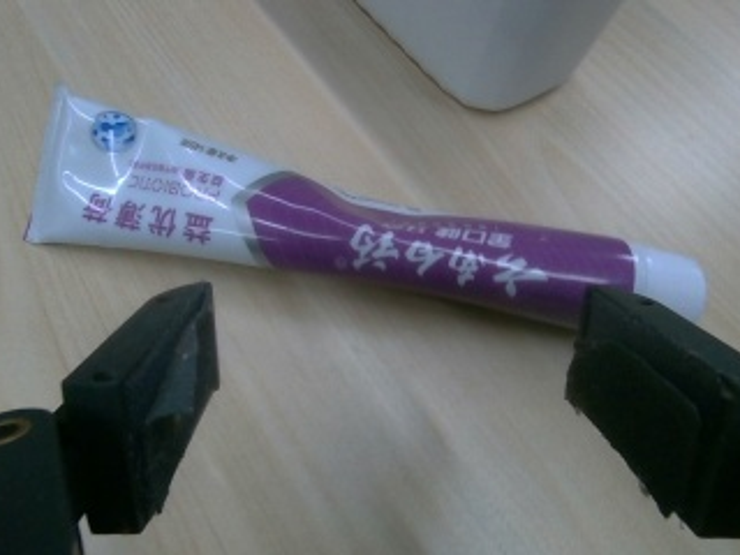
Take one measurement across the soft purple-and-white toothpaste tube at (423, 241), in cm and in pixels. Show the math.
Physical size ≈ 19.2 cm
Edge pixels: (42, 164), (704, 299)
Apparent size = √((704 − 42)² + (299 − 164)²) = 676 px
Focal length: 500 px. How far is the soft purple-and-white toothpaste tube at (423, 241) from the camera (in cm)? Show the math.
Depth = focal length × physical size / apparent size = 500 × 19.2 / 676 = 14.2 cm
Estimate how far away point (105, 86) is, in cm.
18.0
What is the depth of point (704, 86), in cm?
23.0
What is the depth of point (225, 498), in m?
0.129
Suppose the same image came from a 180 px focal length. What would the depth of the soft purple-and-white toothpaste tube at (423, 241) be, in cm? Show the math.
Depth = focal length × physical size / apparent size = 180 × 19.2 / 676 = 5.1 cm
